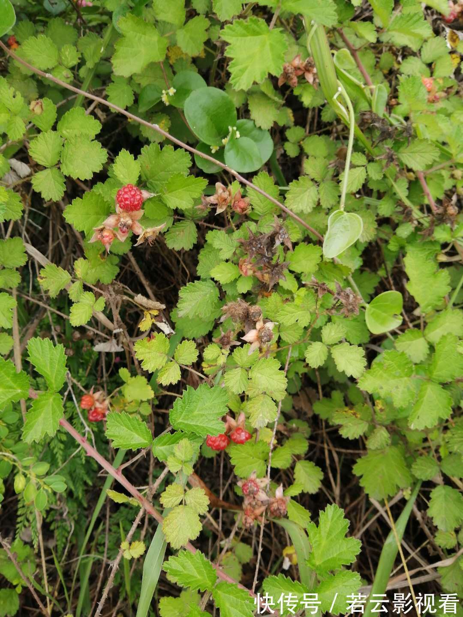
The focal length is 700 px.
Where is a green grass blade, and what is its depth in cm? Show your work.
Position in the image: (299, 549)
Opposite edges: (287, 519), (312, 587)
Size in the image = √((312 - 287)² + (587 - 519)²) = 72 px
Physical size ≈ 3.2 cm
Depth = focal length × physical size / size in the image = 700 × 3.2 / 72 = 31.1 cm
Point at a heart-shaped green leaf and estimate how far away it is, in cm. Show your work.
Position in the image: (210, 115)
Opposite edges: (201, 88), (220, 145)
Size in the image = √((220 - 201)² + (145 - 88)²) = 60 px
Physical size ≈ 2.8 cm
Depth = focal length × physical size / size in the image = 700 × 2.8 / 60 = 32.7 cm
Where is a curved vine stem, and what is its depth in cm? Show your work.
Position in the image: (349, 144)
Opposite edges: (341, 84), (342, 210)
Size in the image = √((342 - 341)² + (210 - 84)²) = 126 px
Physical size ≈ 5.6 cm
Depth = focal length × physical size / size in the image = 700 × 5.6 / 126 = 31.1 cm
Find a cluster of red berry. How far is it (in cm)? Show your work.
Position in the image: (229, 434)
Opposite edges: (208, 446), (244, 426)
Size in the image = √((244 - 208)² + (446 - 426)²) = 41 px
Physical size ≈ 1.8 cm
Depth = focal length × physical size / size in the image = 700 × 1.8 / 41 = 30.7 cm
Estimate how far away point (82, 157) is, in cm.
29.8
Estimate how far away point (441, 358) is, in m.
0.299
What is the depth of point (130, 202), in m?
0.291
